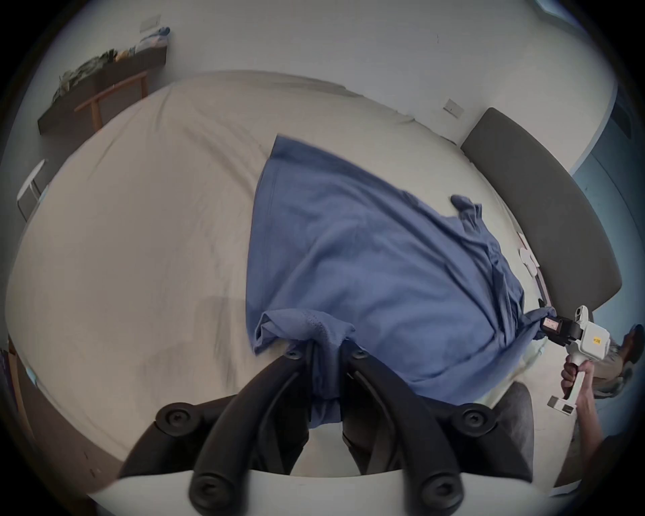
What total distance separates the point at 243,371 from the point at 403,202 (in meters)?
0.335

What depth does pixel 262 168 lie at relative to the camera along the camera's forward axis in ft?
0.863

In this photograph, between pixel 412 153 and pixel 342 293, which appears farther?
pixel 412 153

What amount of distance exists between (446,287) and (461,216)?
10.12 inches

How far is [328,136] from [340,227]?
304 mm

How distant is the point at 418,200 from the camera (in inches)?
12.51

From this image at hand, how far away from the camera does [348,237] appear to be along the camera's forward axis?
0.725ft

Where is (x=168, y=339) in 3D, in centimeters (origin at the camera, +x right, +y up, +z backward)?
(-13.6, -7.1, -12.3)

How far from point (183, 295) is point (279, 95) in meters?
0.703

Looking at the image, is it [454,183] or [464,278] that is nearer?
[464,278]

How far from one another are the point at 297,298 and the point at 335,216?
118 mm

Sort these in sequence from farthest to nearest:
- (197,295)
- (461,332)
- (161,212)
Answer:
(461,332) → (161,212) → (197,295)

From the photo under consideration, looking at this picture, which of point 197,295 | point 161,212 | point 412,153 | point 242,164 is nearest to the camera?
point 197,295

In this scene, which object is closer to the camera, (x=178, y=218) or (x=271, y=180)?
(x=178, y=218)

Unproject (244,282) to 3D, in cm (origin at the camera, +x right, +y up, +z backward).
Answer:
(-7.5, -2.3, -17.2)

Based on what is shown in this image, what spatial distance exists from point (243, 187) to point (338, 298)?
0.617ft

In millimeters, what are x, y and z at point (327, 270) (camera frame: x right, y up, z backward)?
(5, -12, -192)

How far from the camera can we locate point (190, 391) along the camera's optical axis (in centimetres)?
10.8

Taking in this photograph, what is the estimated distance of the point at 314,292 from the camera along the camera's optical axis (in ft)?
0.572

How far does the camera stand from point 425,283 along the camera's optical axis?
0.236 meters

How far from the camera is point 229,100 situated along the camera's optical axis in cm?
39.2

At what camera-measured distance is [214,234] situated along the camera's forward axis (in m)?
0.187

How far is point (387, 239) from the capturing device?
248mm
